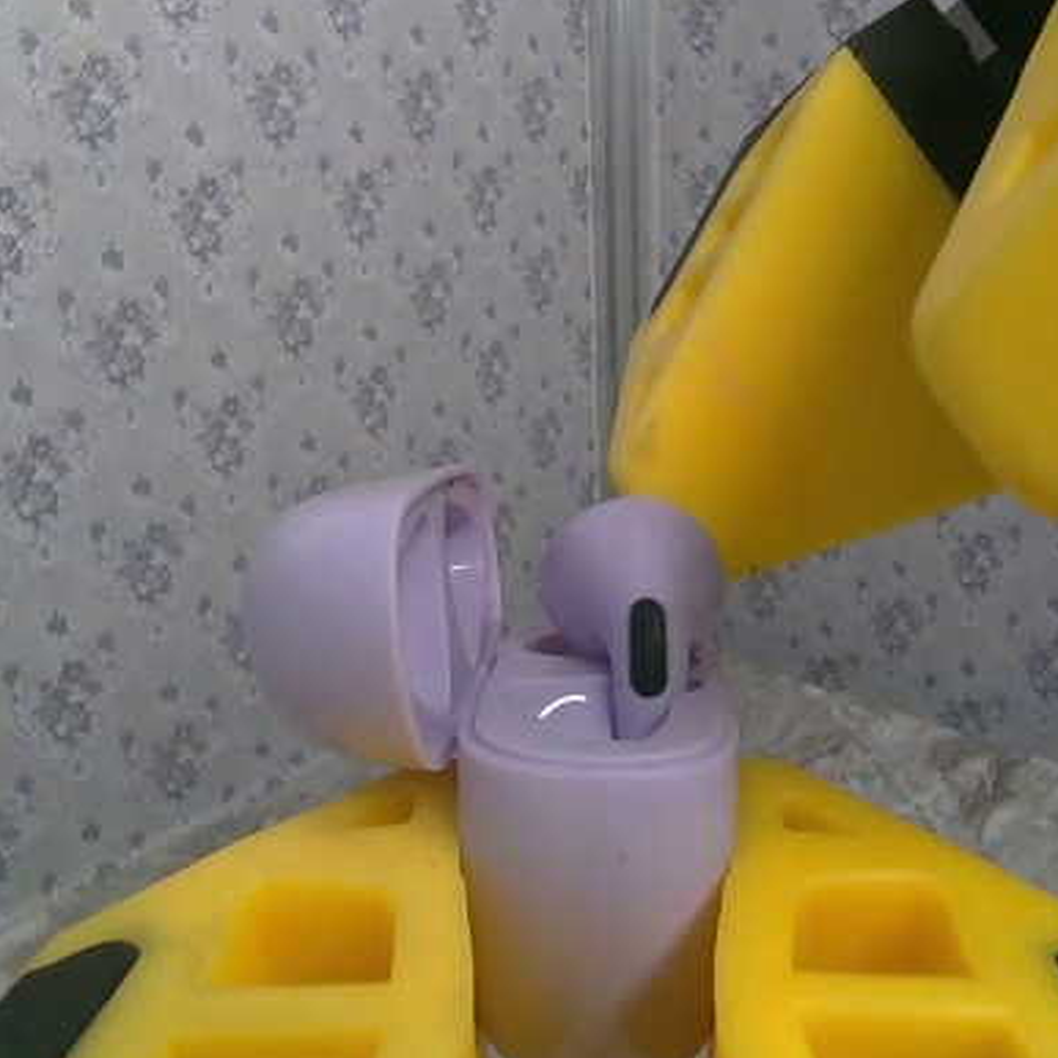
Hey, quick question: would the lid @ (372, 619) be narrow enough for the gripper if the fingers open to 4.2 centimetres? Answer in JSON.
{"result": true}
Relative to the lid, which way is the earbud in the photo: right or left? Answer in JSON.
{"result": "right"}
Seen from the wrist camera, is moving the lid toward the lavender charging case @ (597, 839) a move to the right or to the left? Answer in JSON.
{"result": "right"}
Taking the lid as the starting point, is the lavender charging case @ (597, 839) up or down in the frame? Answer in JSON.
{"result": "down"}
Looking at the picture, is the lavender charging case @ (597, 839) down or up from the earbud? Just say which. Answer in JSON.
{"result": "down"}
